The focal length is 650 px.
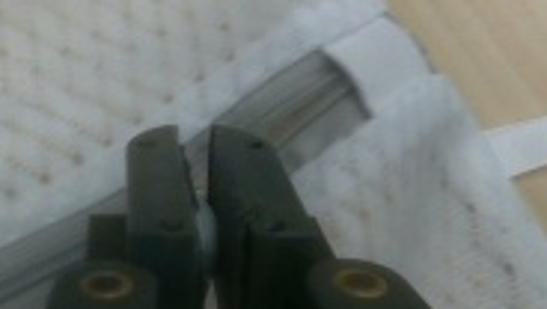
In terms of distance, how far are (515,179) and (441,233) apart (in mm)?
33

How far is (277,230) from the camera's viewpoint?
0.079m

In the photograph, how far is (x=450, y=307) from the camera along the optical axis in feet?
0.416

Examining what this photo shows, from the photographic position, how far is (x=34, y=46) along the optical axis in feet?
0.437

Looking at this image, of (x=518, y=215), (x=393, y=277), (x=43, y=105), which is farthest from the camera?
(x=518, y=215)

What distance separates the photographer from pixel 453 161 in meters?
0.152

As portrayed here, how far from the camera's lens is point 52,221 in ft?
0.353

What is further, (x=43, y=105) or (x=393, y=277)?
(x=43, y=105)

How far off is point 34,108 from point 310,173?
2.17 inches

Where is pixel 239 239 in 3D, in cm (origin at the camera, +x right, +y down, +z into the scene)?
(-0.4, 1.0, 8.0)

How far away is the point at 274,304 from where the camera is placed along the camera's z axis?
0.077 meters

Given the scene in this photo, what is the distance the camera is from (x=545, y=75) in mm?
168

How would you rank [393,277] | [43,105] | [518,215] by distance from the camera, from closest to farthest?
[393,277] → [43,105] → [518,215]

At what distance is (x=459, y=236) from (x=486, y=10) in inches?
2.50

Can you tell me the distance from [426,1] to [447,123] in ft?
0.102

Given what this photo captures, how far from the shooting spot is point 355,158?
0.129 m

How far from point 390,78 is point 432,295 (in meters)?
0.048

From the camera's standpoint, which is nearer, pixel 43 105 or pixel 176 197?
pixel 176 197

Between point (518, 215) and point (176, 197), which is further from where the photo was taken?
point (518, 215)

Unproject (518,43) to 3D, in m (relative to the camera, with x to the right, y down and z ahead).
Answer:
(0.057, -0.027, 0.168)

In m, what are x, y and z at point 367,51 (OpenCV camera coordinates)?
(0.019, -0.022, 0.147)

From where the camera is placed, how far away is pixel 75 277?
0.068 m

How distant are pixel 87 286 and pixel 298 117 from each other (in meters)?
0.069
